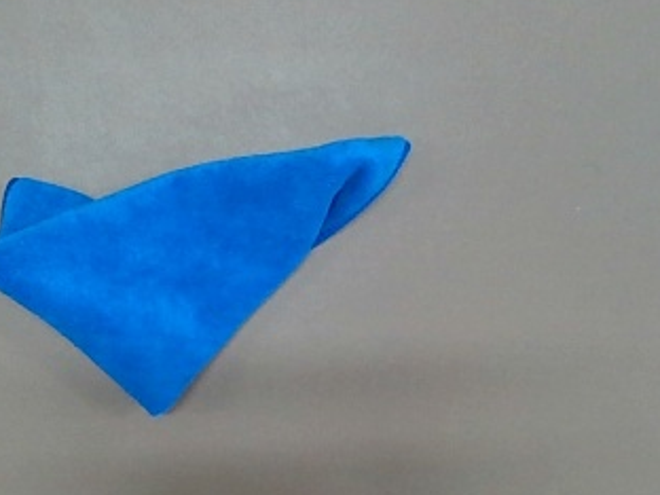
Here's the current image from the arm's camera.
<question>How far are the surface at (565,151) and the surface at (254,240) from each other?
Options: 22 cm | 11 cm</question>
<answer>22 cm</answer>
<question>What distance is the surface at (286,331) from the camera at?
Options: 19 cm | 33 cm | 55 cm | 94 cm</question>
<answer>55 cm</answer>
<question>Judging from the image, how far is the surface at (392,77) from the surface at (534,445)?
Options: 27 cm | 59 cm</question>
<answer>27 cm</answer>
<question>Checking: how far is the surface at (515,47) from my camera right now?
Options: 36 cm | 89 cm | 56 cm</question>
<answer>56 cm</answer>
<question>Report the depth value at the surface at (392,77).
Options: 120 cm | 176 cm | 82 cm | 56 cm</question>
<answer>56 cm</answer>
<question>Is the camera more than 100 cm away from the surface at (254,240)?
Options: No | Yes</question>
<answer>No</answer>
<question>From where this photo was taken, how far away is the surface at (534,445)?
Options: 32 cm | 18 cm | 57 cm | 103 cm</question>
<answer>57 cm</answer>
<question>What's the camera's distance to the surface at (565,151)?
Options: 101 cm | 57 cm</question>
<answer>57 cm</answer>
